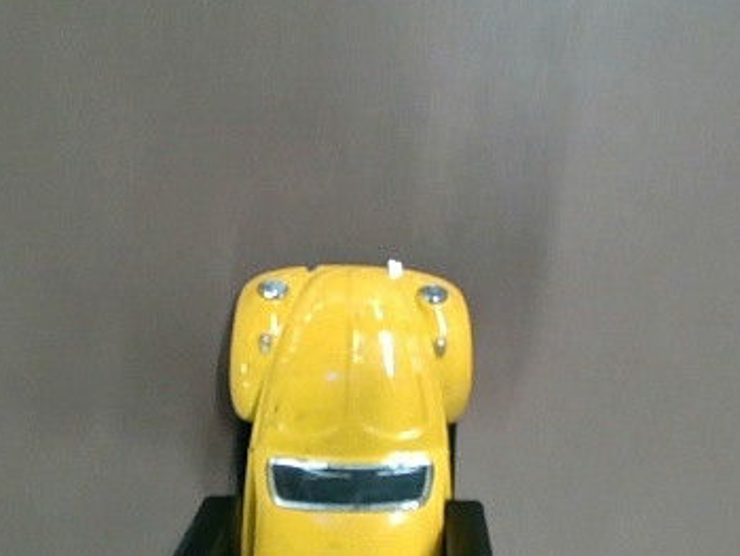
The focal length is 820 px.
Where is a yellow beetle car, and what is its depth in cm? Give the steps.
Location: (349, 356)
Opposite edges: (242, 506), (442, 508)
Size in pixels = sqrt((442 - 242)**2 + (508 - 506)**2) = 200 px
True size ~ 3.5 cm
Depth = focal length * true size / size in pixels = 820 * 3.5 / 200 = 14.3 cm
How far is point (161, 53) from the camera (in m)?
0.17
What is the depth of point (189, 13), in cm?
16.9
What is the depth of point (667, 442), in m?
0.18
